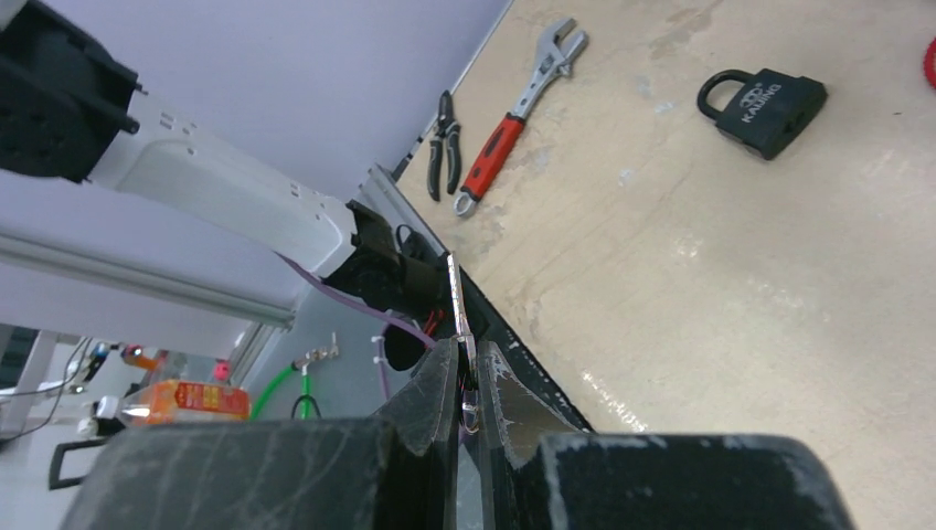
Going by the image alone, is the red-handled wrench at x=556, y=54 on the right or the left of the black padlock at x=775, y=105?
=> Left.
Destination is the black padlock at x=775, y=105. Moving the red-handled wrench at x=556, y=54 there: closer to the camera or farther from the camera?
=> Closer.
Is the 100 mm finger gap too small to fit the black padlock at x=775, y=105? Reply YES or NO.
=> NO.
